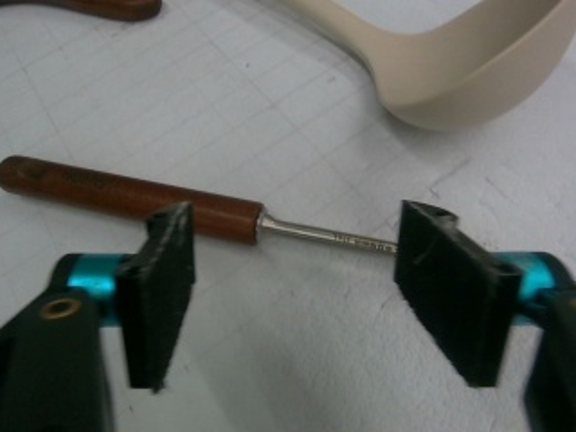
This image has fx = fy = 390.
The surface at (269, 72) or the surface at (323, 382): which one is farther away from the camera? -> the surface at (269, 72)
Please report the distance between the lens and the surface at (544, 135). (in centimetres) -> ~17.5 cm
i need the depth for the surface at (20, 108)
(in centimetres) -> ~20.0 cm
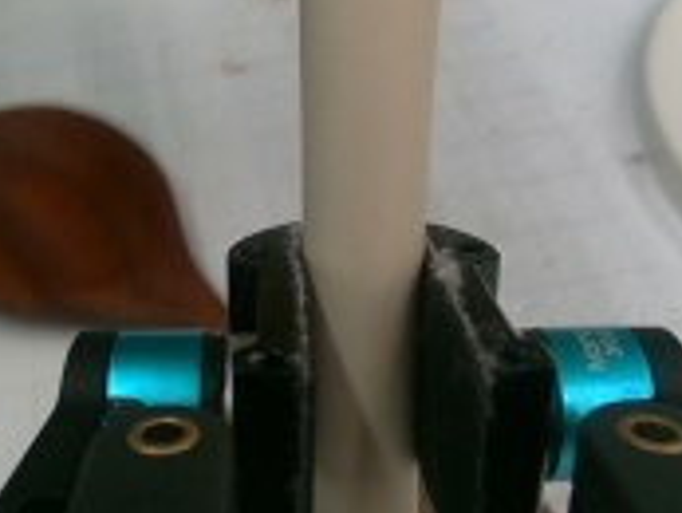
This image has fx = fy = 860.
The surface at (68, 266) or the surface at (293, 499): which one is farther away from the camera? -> the surface at (68, 266)
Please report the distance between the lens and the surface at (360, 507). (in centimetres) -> ~9.5 cm
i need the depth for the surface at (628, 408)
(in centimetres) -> ~7.2 cm
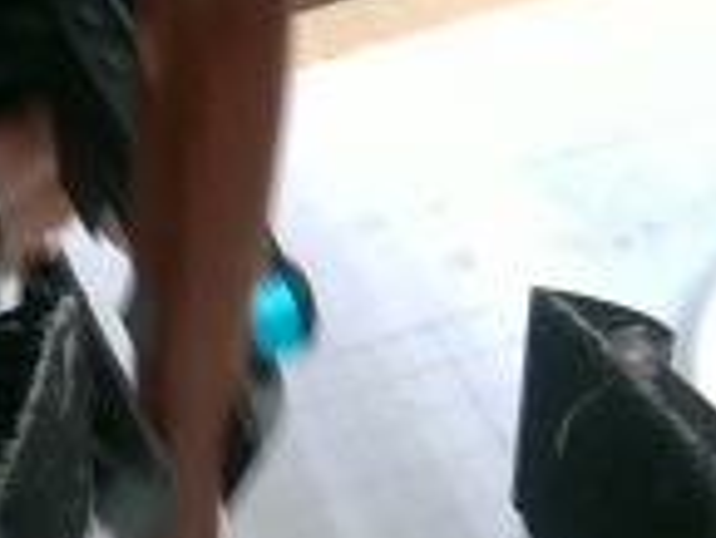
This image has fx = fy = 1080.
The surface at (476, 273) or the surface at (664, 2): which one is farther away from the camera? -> the surface at (664, 2)
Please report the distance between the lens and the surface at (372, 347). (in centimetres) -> ~37.7 cm
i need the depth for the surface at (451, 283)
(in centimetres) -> ~39.9 cm
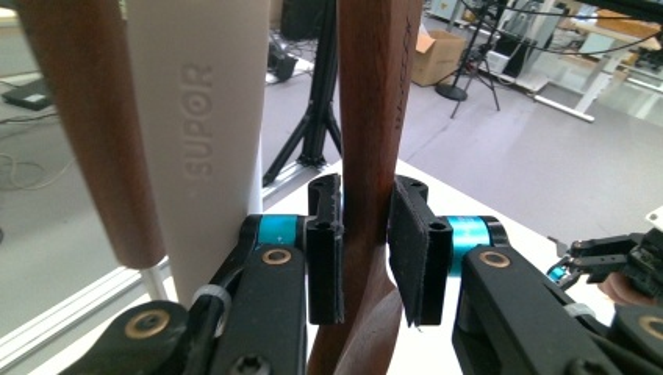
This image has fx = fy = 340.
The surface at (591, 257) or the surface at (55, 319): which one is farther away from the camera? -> the surface at (55, 319)
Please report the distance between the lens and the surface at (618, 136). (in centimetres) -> ~281.1 cm
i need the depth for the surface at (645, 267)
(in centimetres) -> ~33.5 cm
